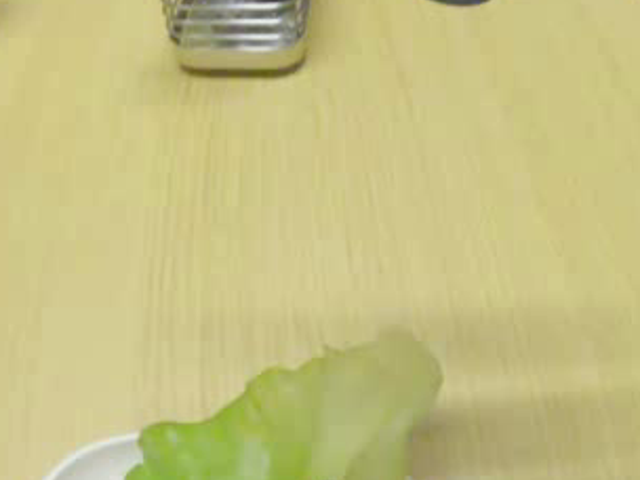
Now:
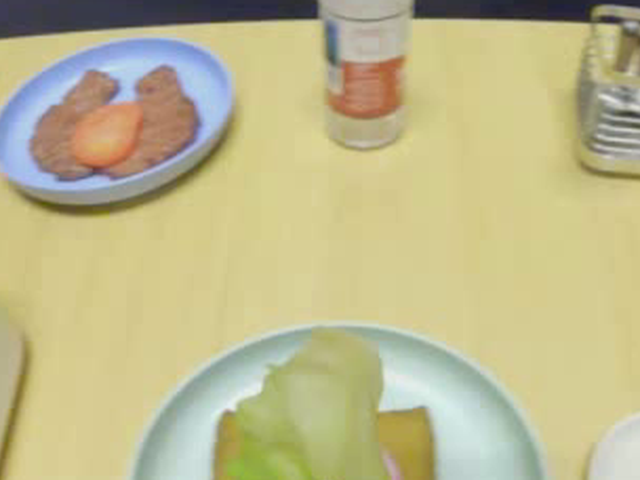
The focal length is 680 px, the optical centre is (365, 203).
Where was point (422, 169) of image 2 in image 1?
out of view
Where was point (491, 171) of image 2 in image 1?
[52, 86]
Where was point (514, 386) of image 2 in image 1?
out of view
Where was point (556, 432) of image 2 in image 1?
out of view
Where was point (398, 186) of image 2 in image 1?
out of view
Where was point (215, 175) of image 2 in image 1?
out of view
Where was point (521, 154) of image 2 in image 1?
[100, 61]
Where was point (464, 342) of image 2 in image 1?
out of view
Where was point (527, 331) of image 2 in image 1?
out of view
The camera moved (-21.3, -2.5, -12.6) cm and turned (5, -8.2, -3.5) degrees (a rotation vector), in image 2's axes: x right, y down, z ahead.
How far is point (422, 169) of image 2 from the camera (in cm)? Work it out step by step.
In image 1: out of view, so can't triangulate
Depth: about 50.3 cm
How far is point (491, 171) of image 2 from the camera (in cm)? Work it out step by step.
In image 1: (52, 86)
Lens distortion: too large to triangulate
Depth: about 49.9 cm
